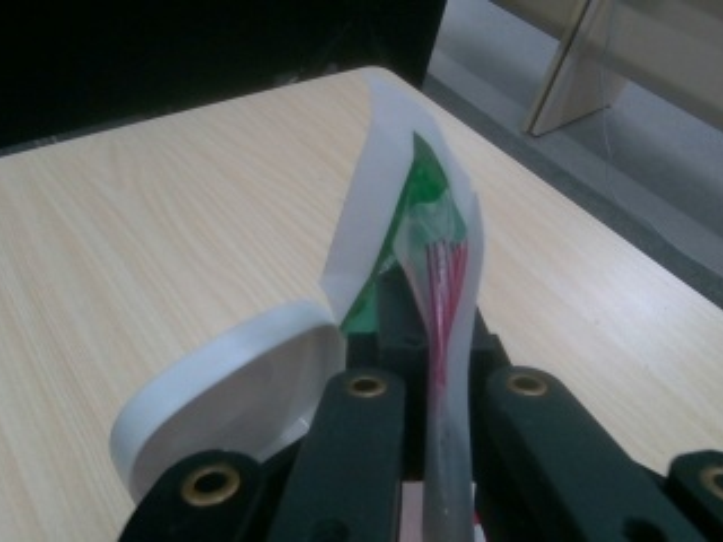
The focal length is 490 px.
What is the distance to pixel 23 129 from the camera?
81.5cm

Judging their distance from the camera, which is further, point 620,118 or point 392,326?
point 620,118

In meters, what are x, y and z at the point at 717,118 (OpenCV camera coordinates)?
(1.045, -0.448, 1.413)

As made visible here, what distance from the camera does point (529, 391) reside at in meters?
0.069

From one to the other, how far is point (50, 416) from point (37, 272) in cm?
11.3

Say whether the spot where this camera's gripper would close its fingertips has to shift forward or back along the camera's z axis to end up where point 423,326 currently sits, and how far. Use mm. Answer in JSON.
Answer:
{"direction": "back", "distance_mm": 26}

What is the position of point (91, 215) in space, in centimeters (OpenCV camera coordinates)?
(-20.8, -4.3, 38.2)

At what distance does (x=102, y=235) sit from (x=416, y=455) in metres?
0.361

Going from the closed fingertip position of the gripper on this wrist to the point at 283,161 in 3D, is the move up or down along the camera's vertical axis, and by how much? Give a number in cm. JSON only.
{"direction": "up", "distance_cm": 10.9}

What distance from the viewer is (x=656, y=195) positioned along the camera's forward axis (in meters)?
1.763

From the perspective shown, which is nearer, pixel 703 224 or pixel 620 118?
pixel 703 224

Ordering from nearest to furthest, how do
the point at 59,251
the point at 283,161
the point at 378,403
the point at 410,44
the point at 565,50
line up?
the point at 378,403 → the point at 59,251 → the point at 283,161 → the point at 410,44 → the point at 565,50

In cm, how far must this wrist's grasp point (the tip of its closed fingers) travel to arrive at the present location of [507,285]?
30.8

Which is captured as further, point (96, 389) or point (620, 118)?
point (620, 118)

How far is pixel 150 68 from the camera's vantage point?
2.932 feet

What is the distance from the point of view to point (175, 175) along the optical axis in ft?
1.396

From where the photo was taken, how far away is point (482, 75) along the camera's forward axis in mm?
2159

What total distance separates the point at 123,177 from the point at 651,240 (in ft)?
5.414

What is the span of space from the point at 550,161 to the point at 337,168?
5.056 ft

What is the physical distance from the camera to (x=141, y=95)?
3.013ft

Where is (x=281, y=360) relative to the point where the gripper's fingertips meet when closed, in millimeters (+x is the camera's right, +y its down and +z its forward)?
(-33, 18, 24)

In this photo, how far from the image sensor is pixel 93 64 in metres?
0.819

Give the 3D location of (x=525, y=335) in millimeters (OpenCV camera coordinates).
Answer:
(124, 49, 370)

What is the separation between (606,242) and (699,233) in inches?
59.69

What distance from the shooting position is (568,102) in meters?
1.821

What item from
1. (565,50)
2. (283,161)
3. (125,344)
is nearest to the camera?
(125,344)

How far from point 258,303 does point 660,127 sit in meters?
2.316
